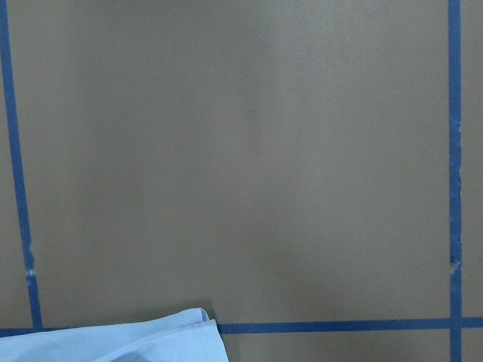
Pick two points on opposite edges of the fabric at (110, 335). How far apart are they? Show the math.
True span: about 19.2 cm
Edges: (25, 335), (219, 335)
Span in pixels = 219 - 25 = 194 px
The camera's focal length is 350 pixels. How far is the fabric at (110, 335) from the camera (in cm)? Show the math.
Depth = focal length * true span / span in pixels = 350 * 19.2 / 194 = 34.6 cm
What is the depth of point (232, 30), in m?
0.308
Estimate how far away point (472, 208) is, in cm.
30.6
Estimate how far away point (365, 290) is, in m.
0.318
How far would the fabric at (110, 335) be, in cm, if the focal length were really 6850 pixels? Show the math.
Depth = focal length * true span / span in pixels = 6850 * 19.2 / 194 = 677.9 cm
